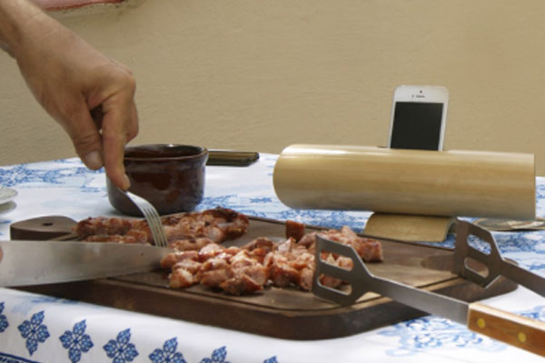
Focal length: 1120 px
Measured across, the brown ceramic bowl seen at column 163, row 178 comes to 10.8 cm.
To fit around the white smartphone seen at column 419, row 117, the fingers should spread 6.4 cm.
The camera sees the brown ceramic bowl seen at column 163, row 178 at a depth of 123.4 cm.
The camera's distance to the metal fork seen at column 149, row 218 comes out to 102.8 cm.
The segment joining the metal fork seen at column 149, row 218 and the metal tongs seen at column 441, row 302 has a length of 33.1 cm.
